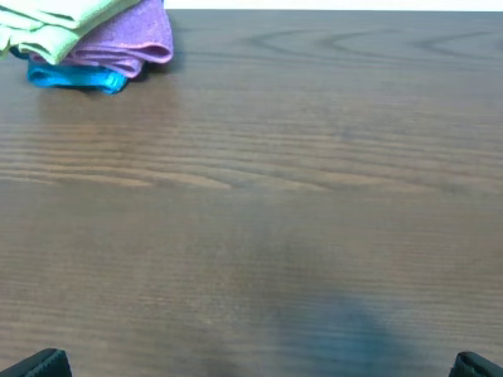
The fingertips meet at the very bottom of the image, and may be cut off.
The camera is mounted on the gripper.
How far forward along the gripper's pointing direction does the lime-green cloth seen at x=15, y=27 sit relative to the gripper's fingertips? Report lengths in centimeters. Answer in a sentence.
Projected onto the approach axis, the distance from the fingertips to the lime-green cloth seen at x=15, y=27 comes to 30.2 cm.
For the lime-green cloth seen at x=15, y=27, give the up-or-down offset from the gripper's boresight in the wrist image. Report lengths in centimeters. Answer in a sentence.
In the wrist camera image, the vertical offset of the lime-green cloth seen at x=15, y=27 from the gripper's pointing line is 7.4 cm up.
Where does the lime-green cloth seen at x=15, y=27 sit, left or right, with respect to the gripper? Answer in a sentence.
The side of the gripper that the lime-green cloth seen at x=15, y=27 is on is the left.
